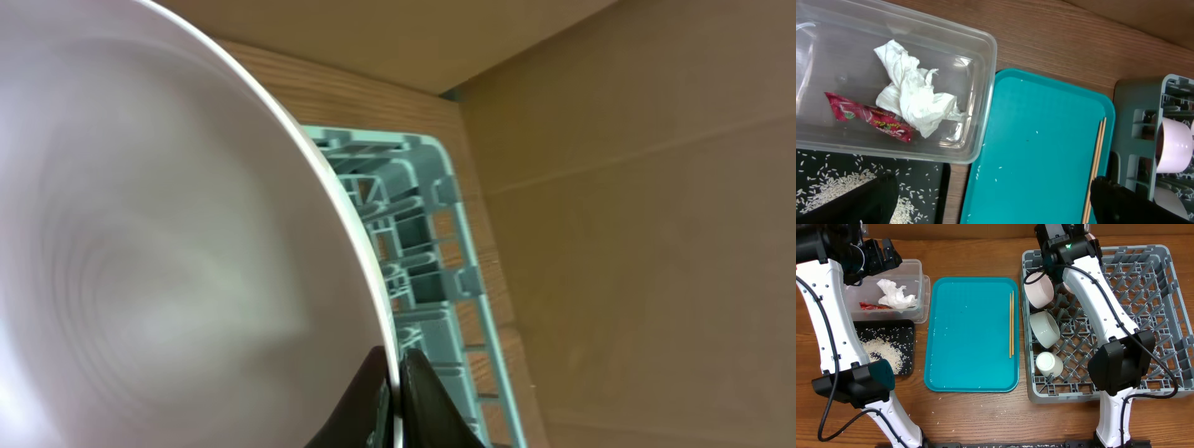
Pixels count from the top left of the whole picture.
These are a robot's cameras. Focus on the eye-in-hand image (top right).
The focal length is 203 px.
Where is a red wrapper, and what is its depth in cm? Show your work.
Position in the image: (870, 115)
Endpoints: (829, 104), (911, 131)
Apparent size = √((911 − 829)² + (131 − 104)²) = 86 px
Actual size ≈ 12.9 cm
Depth = focal length × actual size / apparent size = 203 × 12.9 / 86 = 30.5 cm
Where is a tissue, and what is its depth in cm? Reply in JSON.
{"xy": [914, 93], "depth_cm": 30.7}
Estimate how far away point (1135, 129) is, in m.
0.419
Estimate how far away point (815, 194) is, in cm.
30.9
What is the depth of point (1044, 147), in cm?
41.9
